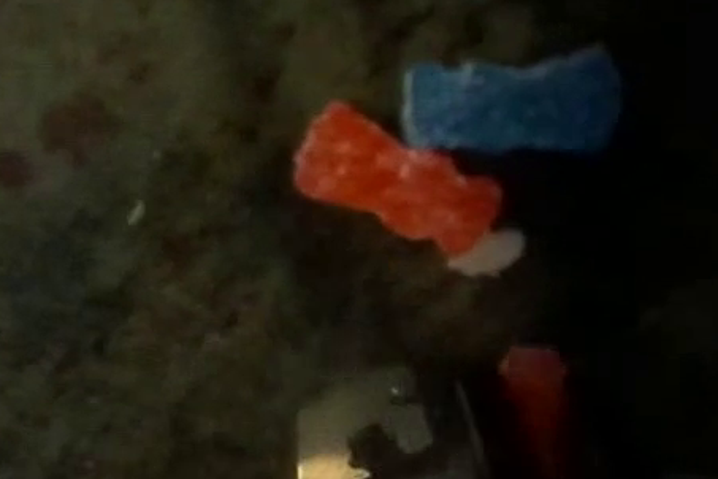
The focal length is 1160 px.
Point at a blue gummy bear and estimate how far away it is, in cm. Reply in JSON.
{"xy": [517, 103], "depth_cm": 15.9}
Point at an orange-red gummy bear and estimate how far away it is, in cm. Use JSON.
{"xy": [385, 175], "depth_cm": 15.9}
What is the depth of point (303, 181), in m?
0.162
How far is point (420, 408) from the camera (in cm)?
17.6
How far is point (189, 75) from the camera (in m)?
0.158
